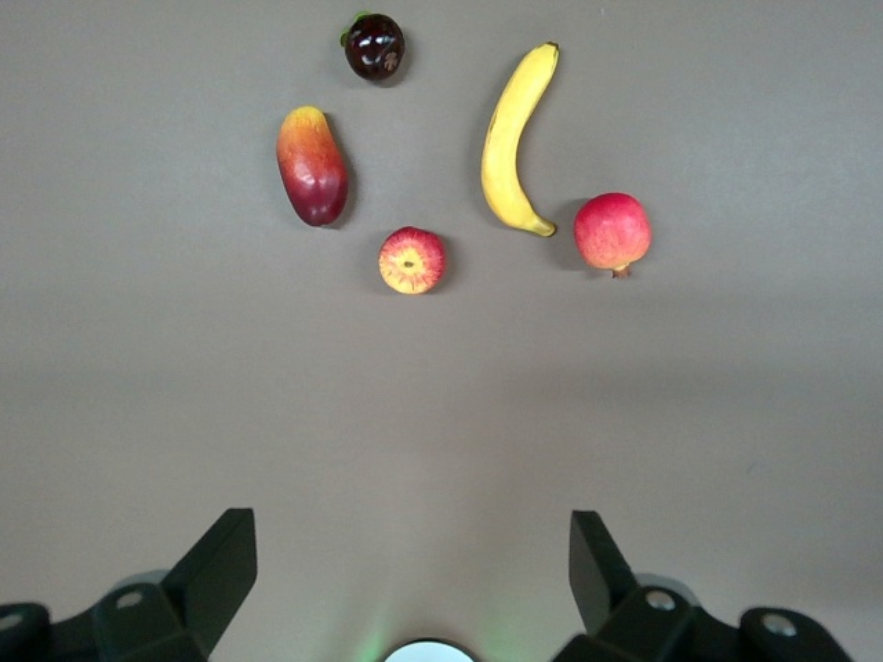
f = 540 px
In which lateral direction, left or right, does the red pomegranate @ x=610, y=231 sit relative to the gripper?
=> right
Looking through the gripper camera, what's the vertical distance between the gripper's aim line and the apple @ x=413, y=261?
=> up by 10.5 cm
Suppose you drive the end effector forward by 70 cm. Would you still come up short of the apple @ x=413, y=261? Answer yes or no.
=> no
